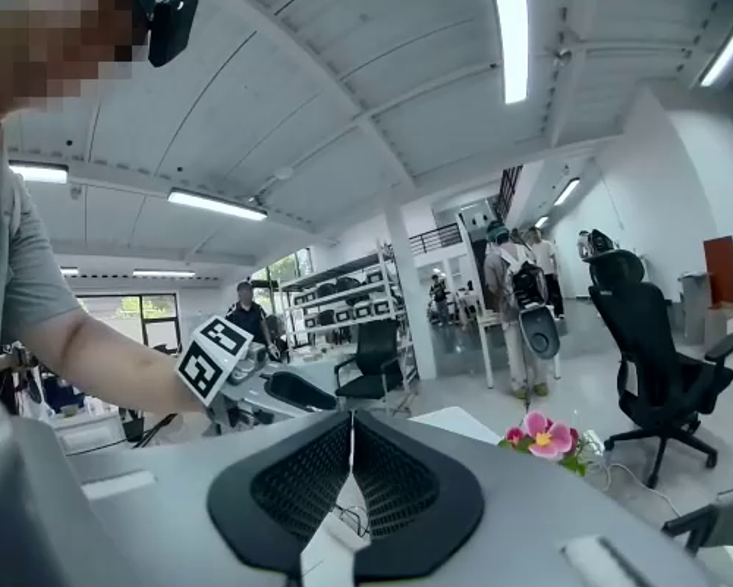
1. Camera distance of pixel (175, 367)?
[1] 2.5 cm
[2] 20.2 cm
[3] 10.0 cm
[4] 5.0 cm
[2] 20.2 cm
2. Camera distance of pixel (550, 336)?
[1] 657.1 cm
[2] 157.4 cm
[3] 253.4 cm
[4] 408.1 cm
[2] 157.4 cm
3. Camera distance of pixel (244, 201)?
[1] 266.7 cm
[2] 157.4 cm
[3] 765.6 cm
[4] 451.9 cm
[1] 266.7 cm
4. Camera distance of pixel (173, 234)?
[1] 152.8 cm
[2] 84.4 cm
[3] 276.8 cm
[3] 276.8 cm
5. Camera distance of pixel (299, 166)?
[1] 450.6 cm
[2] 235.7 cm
[2] 235.7 cm
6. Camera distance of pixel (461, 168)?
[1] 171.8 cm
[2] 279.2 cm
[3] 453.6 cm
[2] 279.2 cm
